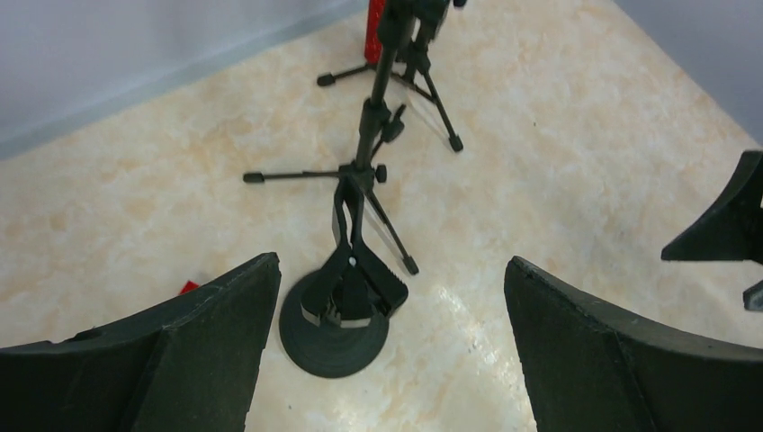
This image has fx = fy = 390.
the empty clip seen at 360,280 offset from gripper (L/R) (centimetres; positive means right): -1.3
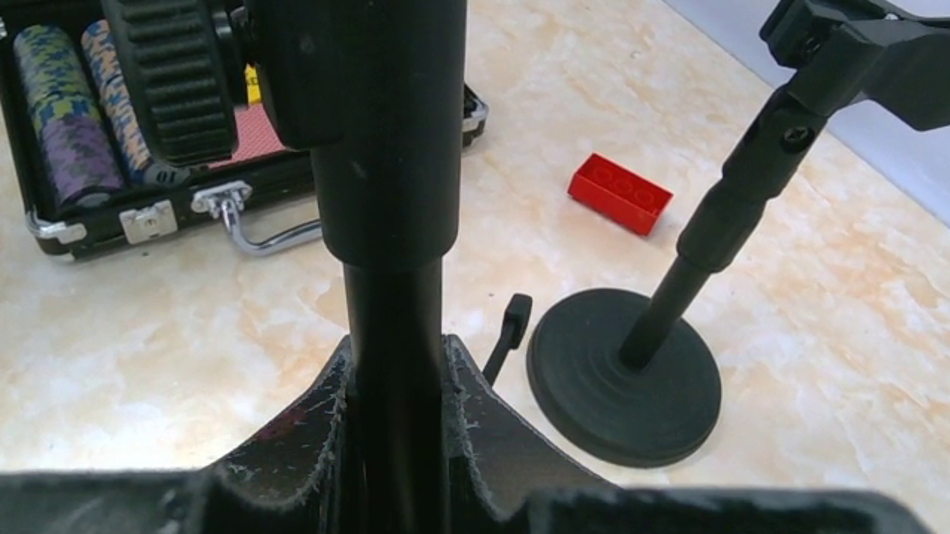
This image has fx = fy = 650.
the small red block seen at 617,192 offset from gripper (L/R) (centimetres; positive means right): +13.7
